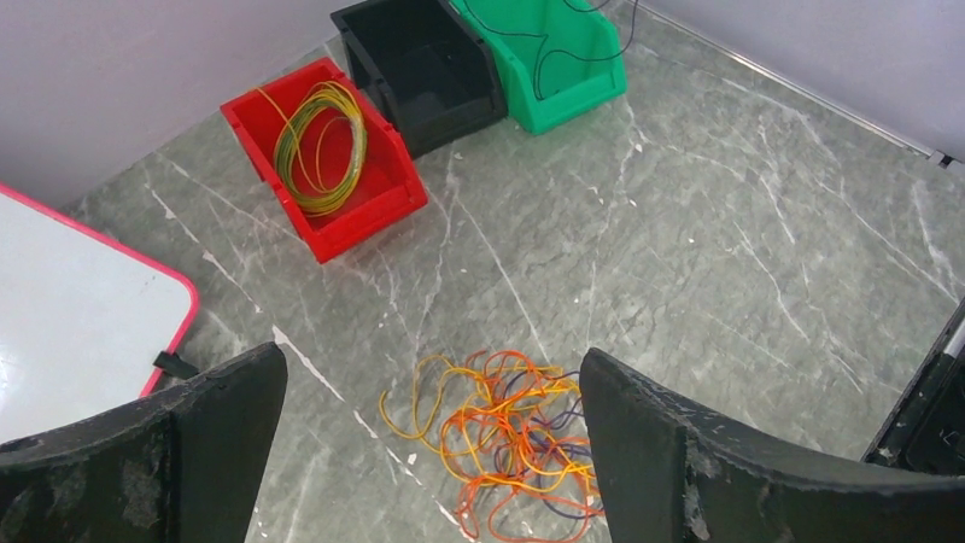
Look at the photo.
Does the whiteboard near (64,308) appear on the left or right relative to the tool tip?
left
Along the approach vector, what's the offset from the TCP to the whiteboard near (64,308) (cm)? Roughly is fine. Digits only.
15
